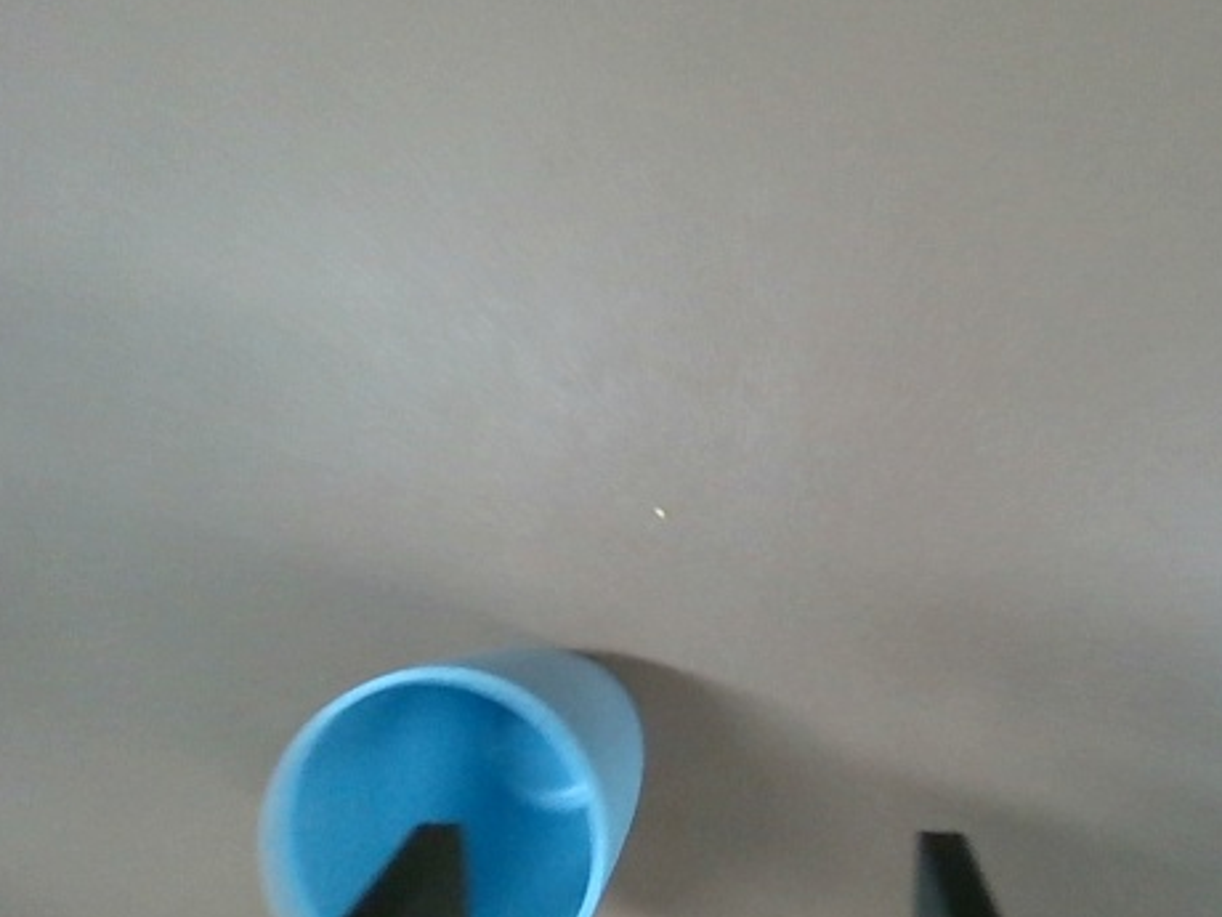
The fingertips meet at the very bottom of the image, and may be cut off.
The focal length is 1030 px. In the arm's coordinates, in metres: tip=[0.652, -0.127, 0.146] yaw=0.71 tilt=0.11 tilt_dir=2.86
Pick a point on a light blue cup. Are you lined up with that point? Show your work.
Light blue cup: at (514, 748)
Spot straight below the gripper: (753, 720)
Gap right in the picture: about -0.077 m
Gap up in the picture: about -0.009 m
Picture right, in the arm's axes = (cos(yaw), sin(yaw)) = (cos(0.71), sin(0.71)) = (0.758, 0.652)
Picture up, in the arm's axes = (-sin(yaw), cos(yaw)) = (-0.652, 0.758)
Move = gap right * picture right + gap up * picture up = -0.077 * (0.758, 0.652) + (-0.009) * (-0.652, 0.758) = (-0.052, -0.057) m
Target = tip + move = (0.652, -0.127) + (-0.052, -0.057) = (0.600, -0.184) m
Length of the move = sqrt((-0.052)^2 + (-0.057)^2) = 0.077 m
Lined up (within 0.02 m)? 0.077 >= 0.02, so no
